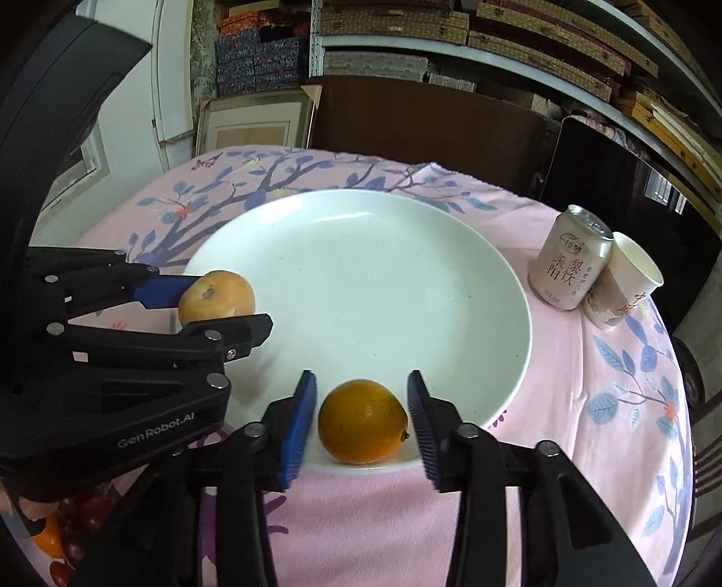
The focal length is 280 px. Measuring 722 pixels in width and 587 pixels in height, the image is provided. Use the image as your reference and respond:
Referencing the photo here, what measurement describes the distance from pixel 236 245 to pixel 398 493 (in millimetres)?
220

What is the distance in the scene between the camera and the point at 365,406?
9.4 cm

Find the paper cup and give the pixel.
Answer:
(625, 287)

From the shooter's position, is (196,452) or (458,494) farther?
(458,494)

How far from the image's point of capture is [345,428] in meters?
0.091

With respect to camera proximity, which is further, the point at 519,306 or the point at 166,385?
the point at 519,306

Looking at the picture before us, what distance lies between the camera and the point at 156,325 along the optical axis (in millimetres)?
181

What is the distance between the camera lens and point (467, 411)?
13.6cm

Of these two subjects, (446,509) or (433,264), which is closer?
(446,509)

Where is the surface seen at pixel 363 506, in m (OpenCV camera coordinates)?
(0.001, 0.105, 0.119)

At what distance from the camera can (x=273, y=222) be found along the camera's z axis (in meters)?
0.244

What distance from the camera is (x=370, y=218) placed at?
10.52 inches

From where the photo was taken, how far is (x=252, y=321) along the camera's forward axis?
0.125m

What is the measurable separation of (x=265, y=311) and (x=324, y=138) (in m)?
0.990

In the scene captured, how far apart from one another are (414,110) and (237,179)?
2.423ft

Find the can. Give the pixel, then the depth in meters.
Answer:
[571, 260], 0.190 meters

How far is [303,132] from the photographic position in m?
0.886

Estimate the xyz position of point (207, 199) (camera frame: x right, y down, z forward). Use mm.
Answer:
(-213, -148, 318)

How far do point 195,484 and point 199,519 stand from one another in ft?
0.034
